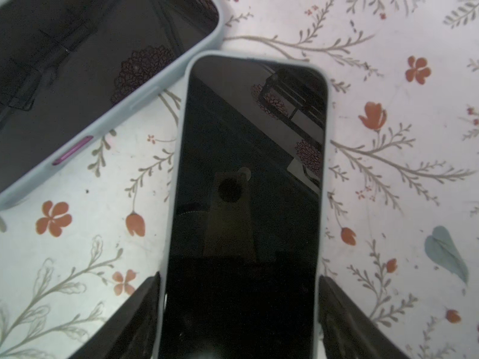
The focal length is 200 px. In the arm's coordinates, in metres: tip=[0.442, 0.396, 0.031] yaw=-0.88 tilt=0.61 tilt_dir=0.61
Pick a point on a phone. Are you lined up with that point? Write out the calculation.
Phone: pixel (238, 292)
Spot straight below the gripper: (237, 289)
Error right in the image ~ 0.001 m
Error up in the image ~ -0.001 m
Image right, in the arm's axes = (cos(yaw), sin(yaw)) = (cos(-0.88), sin(-0.88)) = (0.637, -0.771)
Image up, in the arm's axes = (-sin(yaw), cos(yaw)) = (0.771, 0.637)
Move = error right * image right + error up * image up = 0.001 * (0.637, -0.771) + (-0.001) * (0.771, 0.637) = (0.000, -0.001) m
New position = tip + move = (0.442, 0.396) + (0.000, -0.001) = (0.442, 0.395) m
Length of the move = sqrt(0.000**2 + (-0.001)**2) = 0.001 m
Lined up (within 0.02 m)? 0.001 < 0.02, so yes
